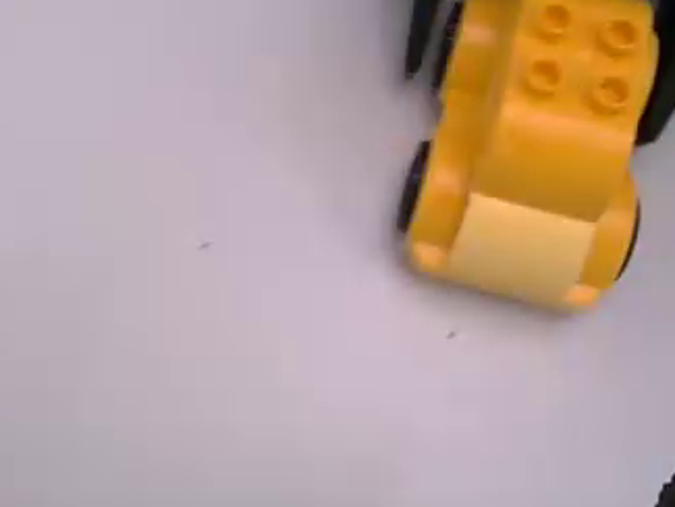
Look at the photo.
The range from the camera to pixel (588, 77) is 21 centimetres.
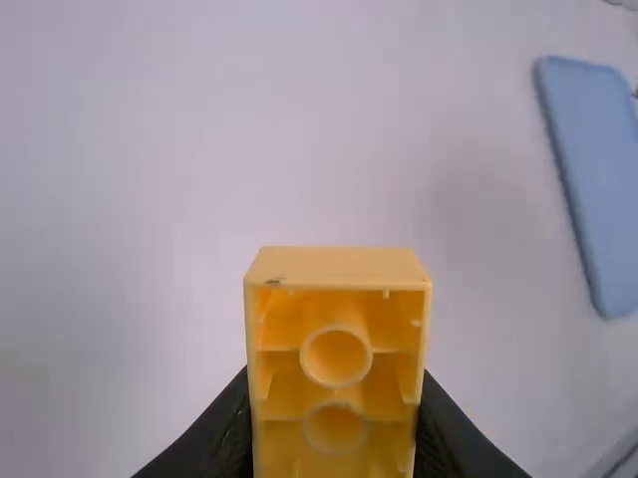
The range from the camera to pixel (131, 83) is 27 centimetres.
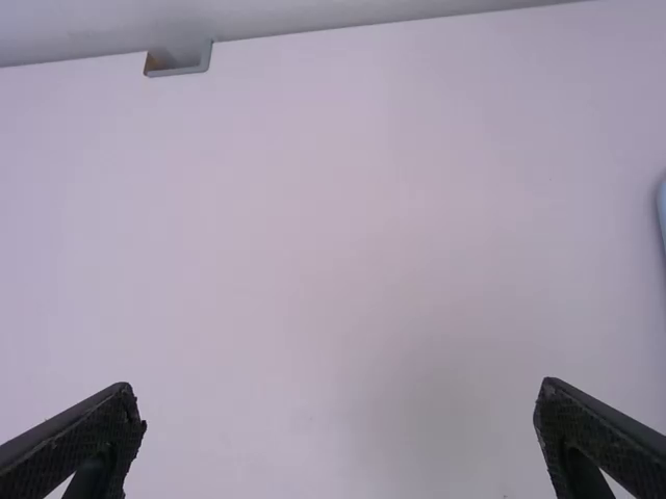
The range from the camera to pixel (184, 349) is 29 centimetres.
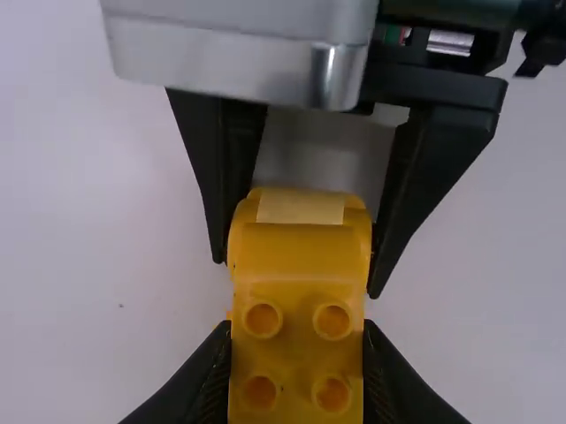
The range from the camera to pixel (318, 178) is 17 centimetres.
